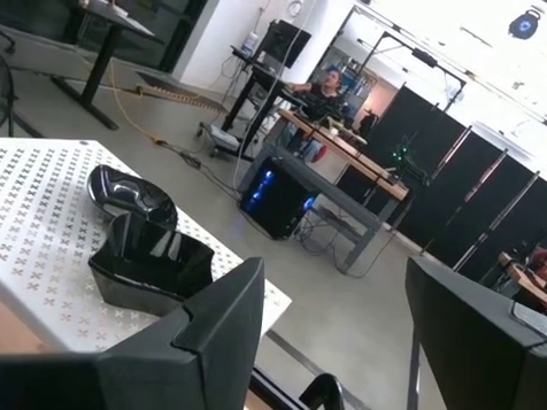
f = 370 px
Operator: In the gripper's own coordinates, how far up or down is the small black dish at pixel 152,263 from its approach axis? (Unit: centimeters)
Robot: It's 10.8 cm down.
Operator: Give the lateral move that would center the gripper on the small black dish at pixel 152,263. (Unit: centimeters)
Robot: Just about 14.8 cm left.
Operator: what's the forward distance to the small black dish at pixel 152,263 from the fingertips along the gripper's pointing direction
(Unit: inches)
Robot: Roughly 7.8 in ahead of the tips.
